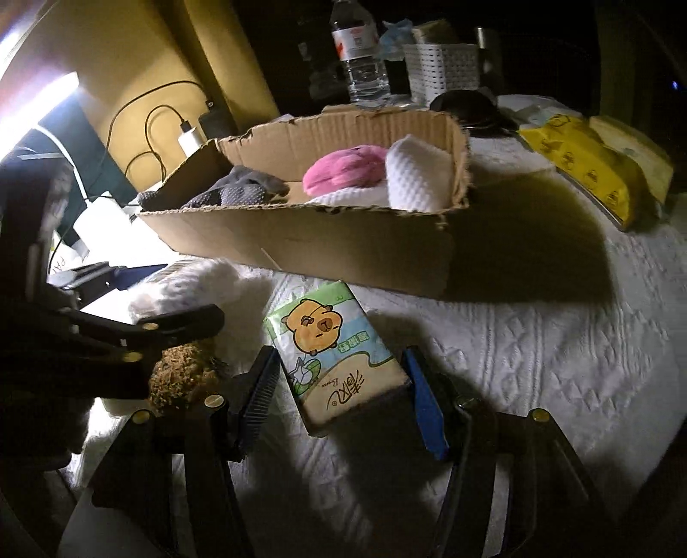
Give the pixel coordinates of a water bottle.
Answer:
(360, 56)

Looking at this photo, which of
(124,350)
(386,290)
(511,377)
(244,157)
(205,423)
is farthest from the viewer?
(244,157)

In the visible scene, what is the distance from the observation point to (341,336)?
0.363 feet

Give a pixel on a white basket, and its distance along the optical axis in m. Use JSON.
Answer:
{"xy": [442, 64], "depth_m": 0.263}

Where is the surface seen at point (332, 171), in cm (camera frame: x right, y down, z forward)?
(-0.5, -6.9, 15.9)

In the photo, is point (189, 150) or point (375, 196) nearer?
point (375, 196)

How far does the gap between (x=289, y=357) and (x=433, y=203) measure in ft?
0.348

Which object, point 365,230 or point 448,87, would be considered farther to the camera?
point 448,87

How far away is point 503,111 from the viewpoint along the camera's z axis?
26.6cm

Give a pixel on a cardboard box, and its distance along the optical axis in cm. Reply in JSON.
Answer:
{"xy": [300, 240], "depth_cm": 13.7}

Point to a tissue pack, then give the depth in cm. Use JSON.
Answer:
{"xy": [330, 343], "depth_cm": 10.9}

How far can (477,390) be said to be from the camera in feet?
0.364

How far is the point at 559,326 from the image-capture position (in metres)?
0.114

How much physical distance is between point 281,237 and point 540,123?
366mm

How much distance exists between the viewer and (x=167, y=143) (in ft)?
1.085

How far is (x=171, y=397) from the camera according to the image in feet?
0.367

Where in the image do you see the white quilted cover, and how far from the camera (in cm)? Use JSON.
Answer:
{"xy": [536, 343], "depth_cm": 11.4}

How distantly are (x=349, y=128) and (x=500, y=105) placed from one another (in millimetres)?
280

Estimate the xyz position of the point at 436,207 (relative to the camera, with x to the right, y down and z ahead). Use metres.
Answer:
(0.052, -0.039, 0.132)

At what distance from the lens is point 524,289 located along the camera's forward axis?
0.135 meters

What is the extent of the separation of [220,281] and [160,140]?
360 mm

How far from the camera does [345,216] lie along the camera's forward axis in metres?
0.108
